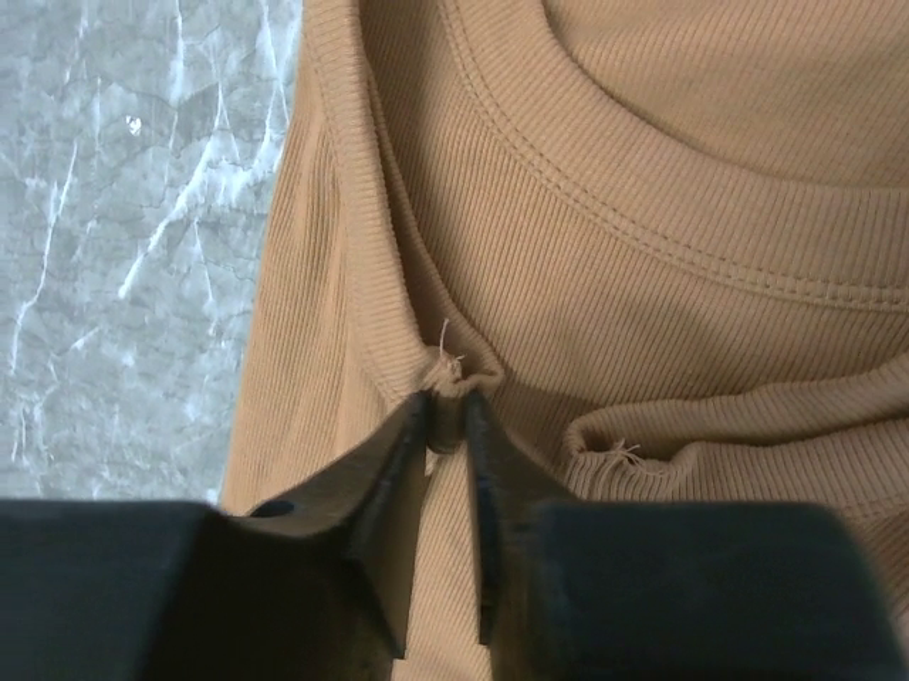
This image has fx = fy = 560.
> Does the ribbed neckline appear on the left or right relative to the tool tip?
Right
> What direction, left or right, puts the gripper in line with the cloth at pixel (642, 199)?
Right
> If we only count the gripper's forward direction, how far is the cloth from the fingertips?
1.9 centimeters
